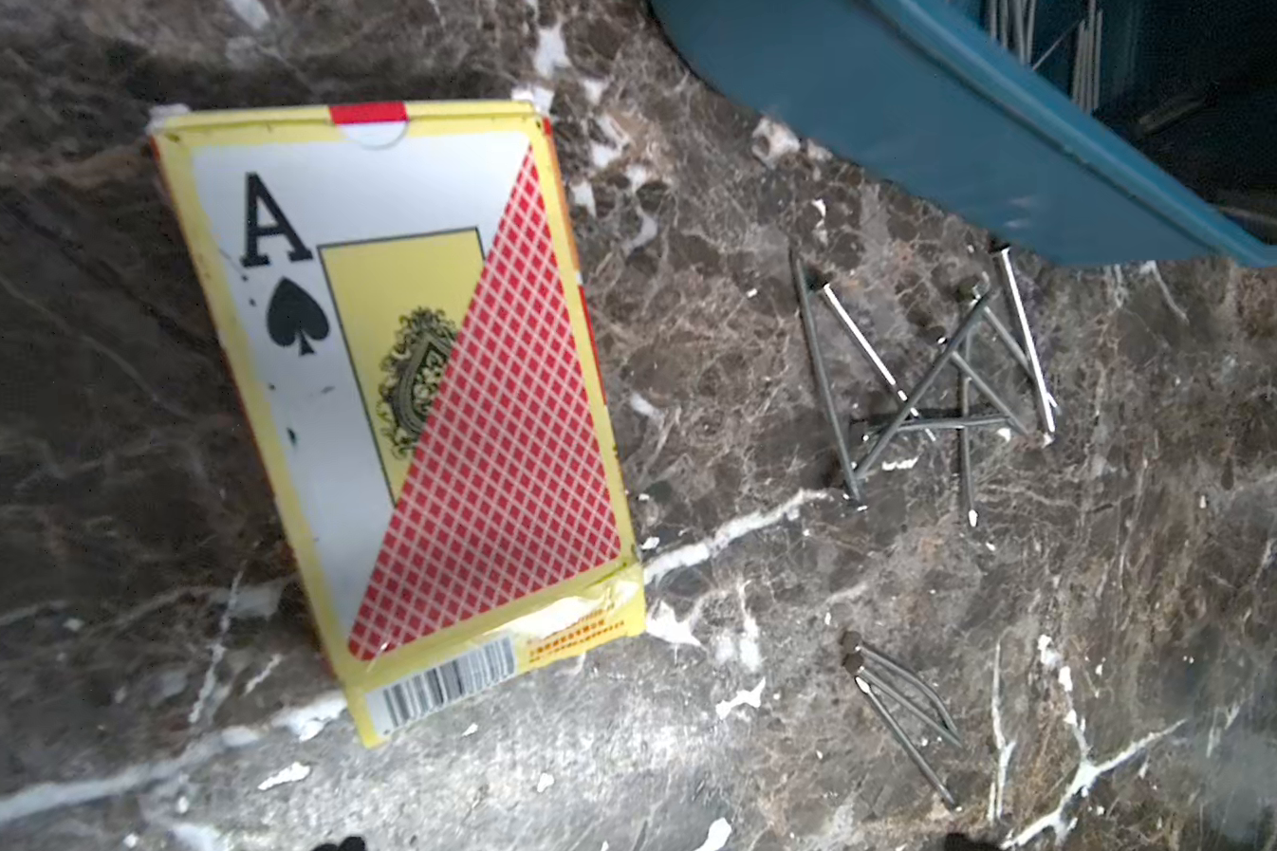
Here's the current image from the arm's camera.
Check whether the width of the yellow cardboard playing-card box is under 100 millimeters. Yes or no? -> yes
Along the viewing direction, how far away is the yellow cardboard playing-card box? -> approx. 114 millimeters
